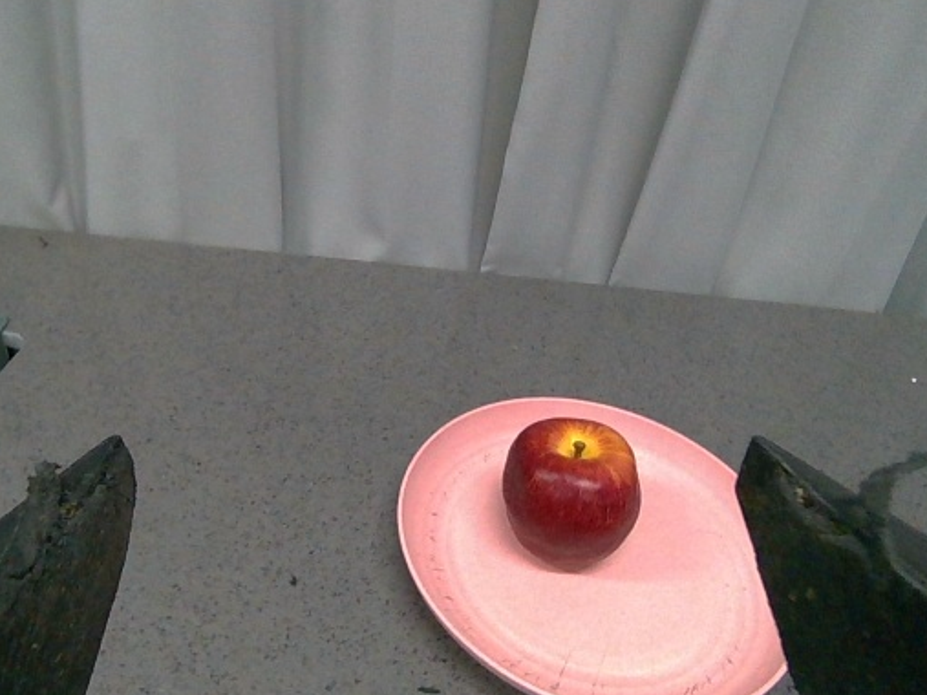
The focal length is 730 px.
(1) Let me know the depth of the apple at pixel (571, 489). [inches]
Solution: 15 in
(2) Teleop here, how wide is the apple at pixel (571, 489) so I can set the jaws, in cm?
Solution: 7 cm
